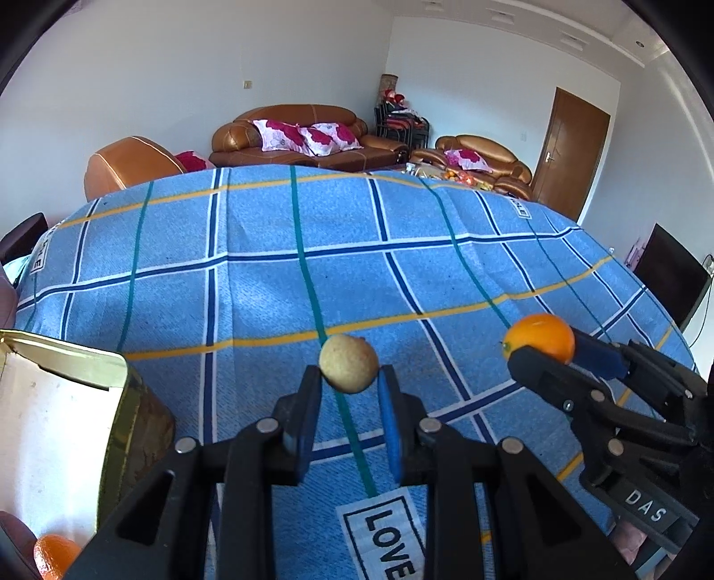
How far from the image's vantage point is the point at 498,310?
22.1 cm

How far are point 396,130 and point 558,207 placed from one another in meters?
2.627

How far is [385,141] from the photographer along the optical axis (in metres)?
2.906

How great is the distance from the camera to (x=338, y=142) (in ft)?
7.705

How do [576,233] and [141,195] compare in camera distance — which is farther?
[576,233]

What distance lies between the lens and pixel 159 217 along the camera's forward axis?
0.659ft

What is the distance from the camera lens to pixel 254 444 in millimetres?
69

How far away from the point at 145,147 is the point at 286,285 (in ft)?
3.869

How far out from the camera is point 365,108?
10.620 feet

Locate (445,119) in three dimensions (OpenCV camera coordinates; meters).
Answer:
(1.416, -2.717, 3.140)

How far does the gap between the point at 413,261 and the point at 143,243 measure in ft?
0.827

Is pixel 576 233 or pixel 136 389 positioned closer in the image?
pixel 136 389

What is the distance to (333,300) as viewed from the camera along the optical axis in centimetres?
20.3

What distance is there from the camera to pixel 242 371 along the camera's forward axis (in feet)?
0.504

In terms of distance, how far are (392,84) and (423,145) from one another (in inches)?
46.10

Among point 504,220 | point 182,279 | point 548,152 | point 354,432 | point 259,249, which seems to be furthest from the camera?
point 548,152

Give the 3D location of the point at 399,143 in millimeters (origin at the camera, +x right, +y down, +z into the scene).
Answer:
(626, -2017, 2936)

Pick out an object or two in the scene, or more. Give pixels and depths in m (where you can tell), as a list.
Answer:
- blue checked cloth [312, 250]: 0.229 m
- small yellow-brown fruit [348, 363]: 0.110 m
- open gold tin box [58, 428]
- dark screen [669, 276]
- armchair [129, 165]
- door [571, 147]
